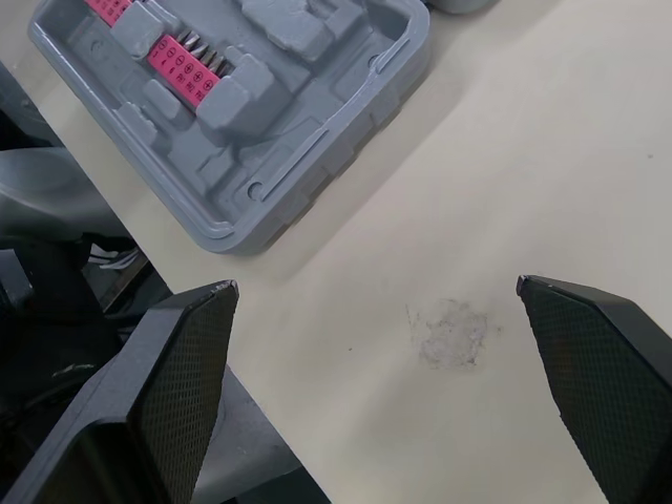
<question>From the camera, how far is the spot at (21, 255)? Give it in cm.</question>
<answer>The spot at (21, 255) sits about 26 cm away.</answer>
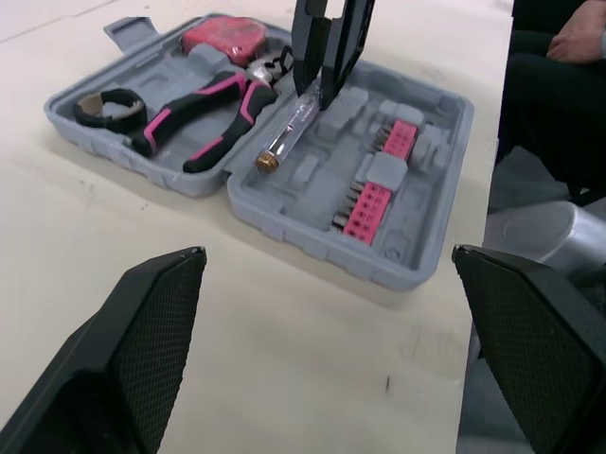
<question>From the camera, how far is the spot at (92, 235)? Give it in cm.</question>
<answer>The spot at (92, 235) sits about 19 cm away.</answer>
